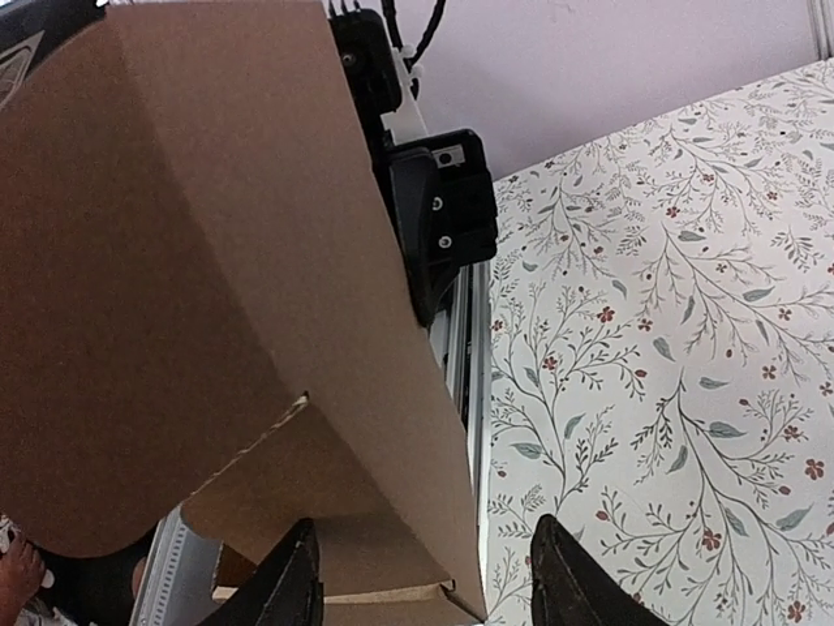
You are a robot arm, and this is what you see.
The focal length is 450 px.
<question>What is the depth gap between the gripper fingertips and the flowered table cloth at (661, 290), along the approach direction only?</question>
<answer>Still 31 cm.</answer>
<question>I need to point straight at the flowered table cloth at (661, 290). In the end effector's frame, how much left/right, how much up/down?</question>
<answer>Shift 25 cm right and 6 cm down.</answer>
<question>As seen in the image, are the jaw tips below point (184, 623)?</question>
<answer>No.</answer>
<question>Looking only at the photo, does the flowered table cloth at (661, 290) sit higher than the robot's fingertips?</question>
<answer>Yes.</answer>
